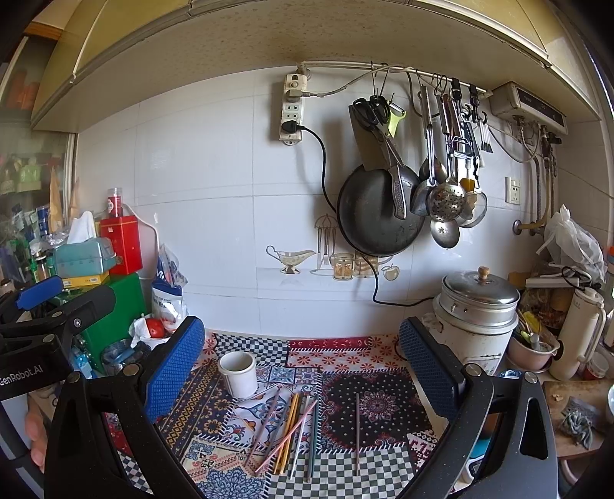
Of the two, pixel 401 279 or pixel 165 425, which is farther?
pixel 401 279

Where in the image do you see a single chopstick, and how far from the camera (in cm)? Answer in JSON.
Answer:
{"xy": [357, 432], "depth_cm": 38.0}

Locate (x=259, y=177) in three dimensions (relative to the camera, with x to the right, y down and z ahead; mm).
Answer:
(-108, -200, 600)

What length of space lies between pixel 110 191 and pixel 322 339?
0.847 meters

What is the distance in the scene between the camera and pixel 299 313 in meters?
0.678

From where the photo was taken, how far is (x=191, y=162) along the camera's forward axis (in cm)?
60.5

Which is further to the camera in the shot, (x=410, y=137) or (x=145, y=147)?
(x=145, y=147)

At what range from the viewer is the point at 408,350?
0.326ft

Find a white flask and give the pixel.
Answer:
(581,334)

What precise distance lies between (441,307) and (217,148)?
28.56 inches

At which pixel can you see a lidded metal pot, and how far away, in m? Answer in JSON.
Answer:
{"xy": [477, 311], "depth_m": 0.395}

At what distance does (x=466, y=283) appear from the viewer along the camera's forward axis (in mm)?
466

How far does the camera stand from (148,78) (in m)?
0.430

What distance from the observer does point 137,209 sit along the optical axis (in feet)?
2.144

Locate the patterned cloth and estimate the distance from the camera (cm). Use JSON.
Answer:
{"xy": [215, 407], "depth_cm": 44.4}

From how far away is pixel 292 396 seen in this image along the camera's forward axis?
50.2 cm

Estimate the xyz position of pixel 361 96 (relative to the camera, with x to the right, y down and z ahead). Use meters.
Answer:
(0.165, -0.420, 0.519)

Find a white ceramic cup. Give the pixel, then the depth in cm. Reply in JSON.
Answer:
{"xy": [238, 373], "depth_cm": 46.3}

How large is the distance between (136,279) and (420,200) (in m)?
0.852

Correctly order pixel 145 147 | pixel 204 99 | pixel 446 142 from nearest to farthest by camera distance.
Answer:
pixel 446 142
pixel 204 99
pixel 145 147

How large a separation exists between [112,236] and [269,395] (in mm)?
669

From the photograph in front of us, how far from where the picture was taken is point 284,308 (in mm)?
678

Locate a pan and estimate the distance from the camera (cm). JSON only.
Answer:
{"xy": [377, 215], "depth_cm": 51.2}
